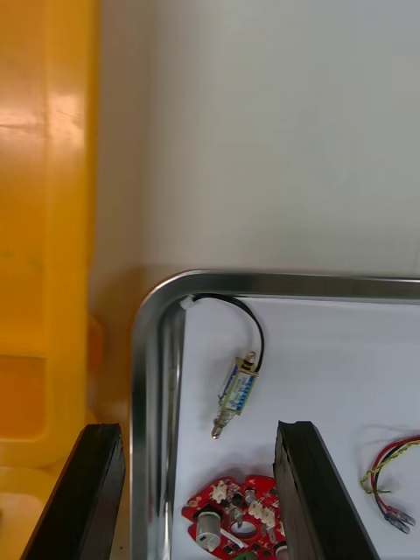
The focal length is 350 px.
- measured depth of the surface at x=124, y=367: 21 cm.
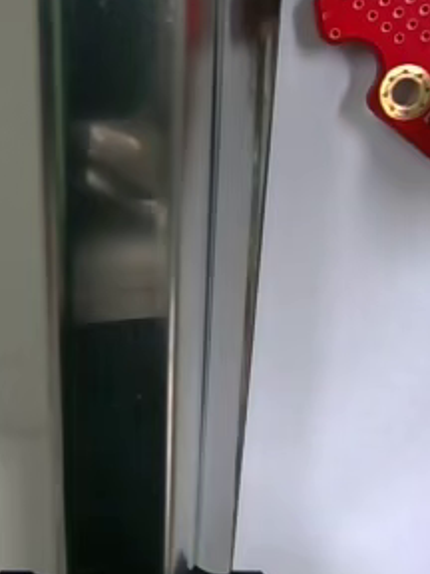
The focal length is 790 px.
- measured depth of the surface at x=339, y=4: 9 cm.
